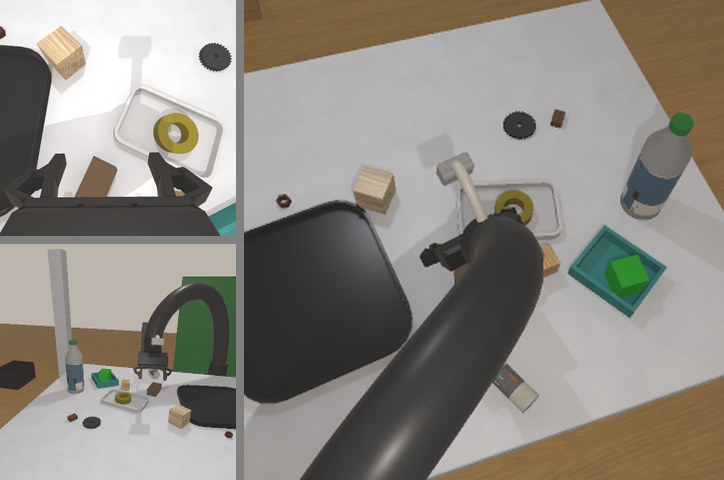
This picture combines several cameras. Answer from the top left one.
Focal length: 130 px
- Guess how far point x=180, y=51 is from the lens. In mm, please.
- 262 mm.
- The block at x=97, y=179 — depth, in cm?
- 17.4 cm.
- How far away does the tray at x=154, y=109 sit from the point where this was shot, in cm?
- 22.9 cm.
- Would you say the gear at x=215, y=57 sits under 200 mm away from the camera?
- Nope.
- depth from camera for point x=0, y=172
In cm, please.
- 17.9 cm.
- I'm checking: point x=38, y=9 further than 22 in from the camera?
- Nope.
